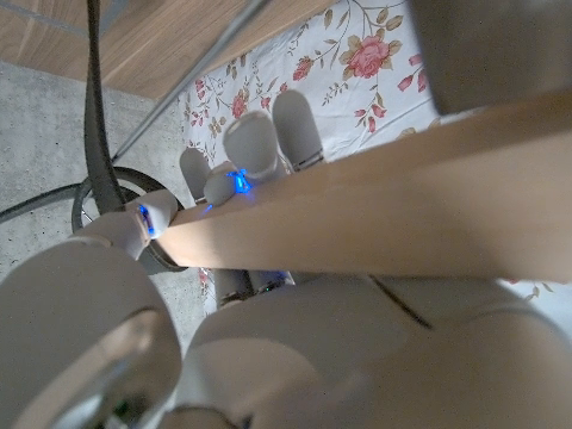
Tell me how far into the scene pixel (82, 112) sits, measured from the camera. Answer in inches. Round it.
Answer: Its depth is about 24 inches.
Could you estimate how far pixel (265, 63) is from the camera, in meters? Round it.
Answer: Roughly 0.58 meters.
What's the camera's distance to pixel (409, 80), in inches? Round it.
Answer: About 17 inches from the camera.
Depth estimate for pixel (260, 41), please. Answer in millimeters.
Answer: Its depth is about 536 millimeters.
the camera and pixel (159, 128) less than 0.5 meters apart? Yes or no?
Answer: No.
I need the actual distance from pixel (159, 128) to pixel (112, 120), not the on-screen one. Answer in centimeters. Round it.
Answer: Somewhere around 13 centimeters.
